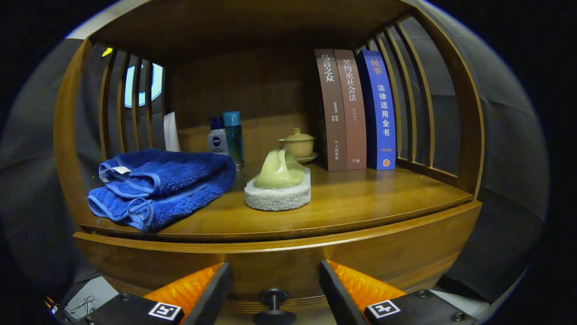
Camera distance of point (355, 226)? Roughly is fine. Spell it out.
Six inches
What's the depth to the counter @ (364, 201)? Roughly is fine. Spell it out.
Seven inches
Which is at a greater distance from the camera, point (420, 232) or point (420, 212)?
Point (420, 212)
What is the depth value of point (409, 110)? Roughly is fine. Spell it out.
Eleven inches
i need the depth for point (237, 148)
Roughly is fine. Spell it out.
Sixteen inches
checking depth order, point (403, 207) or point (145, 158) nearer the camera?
Point (403, 207)
